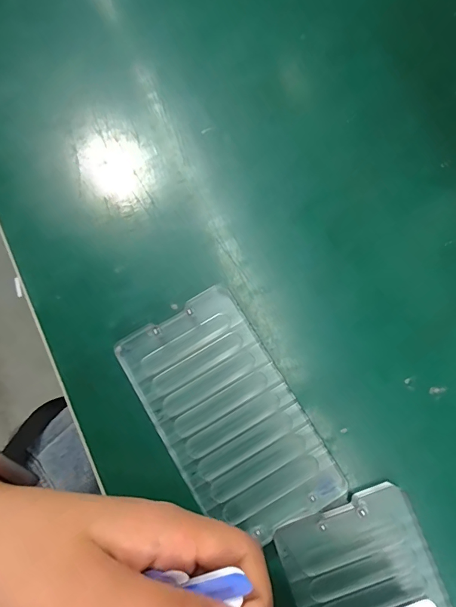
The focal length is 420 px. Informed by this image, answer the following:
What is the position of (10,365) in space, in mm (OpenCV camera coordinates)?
(-478, 142, 947)

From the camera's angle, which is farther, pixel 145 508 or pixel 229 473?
pixel 229 473

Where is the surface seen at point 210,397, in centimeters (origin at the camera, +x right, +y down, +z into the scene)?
(-0.9, 4.9, 21.2)

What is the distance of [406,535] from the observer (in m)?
0.187

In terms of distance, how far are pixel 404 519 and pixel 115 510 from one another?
13.5 cm

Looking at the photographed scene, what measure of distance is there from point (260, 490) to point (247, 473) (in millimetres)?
10

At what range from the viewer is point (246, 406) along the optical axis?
0.209m

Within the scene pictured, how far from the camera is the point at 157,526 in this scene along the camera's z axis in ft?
0.507

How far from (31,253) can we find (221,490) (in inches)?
6.87

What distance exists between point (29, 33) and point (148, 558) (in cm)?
32.0

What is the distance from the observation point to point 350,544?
0.615 feet

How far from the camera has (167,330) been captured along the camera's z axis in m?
0.226

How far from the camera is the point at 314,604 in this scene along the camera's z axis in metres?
0.181

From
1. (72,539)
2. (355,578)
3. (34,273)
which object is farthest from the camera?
(34,273)

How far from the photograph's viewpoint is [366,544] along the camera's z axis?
18.7 cm

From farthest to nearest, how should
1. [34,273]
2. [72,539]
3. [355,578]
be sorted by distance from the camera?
[34,273] → [355,578] → [72,539]

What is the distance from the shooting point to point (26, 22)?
0.973 ft

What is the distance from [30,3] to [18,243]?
0.537ft

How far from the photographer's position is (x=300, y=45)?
10.92 inches

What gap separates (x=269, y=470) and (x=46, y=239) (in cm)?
18.5

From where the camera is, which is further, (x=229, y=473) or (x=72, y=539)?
(x=229, y=473)

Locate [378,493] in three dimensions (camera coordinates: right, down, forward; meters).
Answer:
(0.074, 0.094, 0.195)
